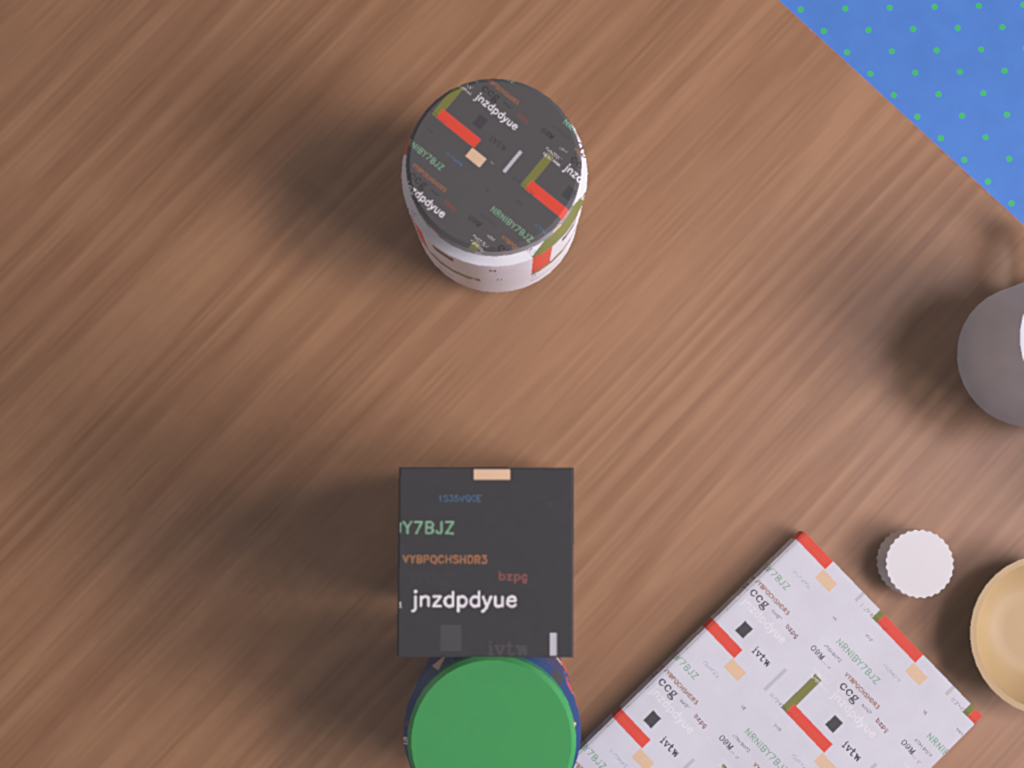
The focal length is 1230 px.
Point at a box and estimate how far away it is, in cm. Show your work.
Pixel: (485, 562)
Edges: (485, 467), (485, 656)
Apparent size = 656 - 467 = 189 px
Physical size: about 6.9 cm
Distance = focal length * physical size / apparent size = 1230 * 6.9 / 189 = 44.9 cm
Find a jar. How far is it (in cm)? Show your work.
Pixel: (494, 184)
Edges: (403, 162), (581, 206)
Apparent size = sqrt((581 - 403)^2 + (206 - 162)^2) = 183 px
Physical size: about 8.4 cm
Distance = focal length * physical size / apparent size = 1230 * 8.4 / 183 = 56.5 cm
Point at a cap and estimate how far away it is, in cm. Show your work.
Pixel: (915, 562)
Edges: (878, 553), (951, 571)
Apparent size = sqrt((951 - 878)^2 + (571 - 553)^2) = 75 px
Physical size: about 3.7 cm
Distance = focal length * physical size / apparent size = 1230 * 3.7 / 75 = 60.7 cm
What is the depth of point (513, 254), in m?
0.566
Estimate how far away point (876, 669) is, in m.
0.630
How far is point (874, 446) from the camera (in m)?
0.651
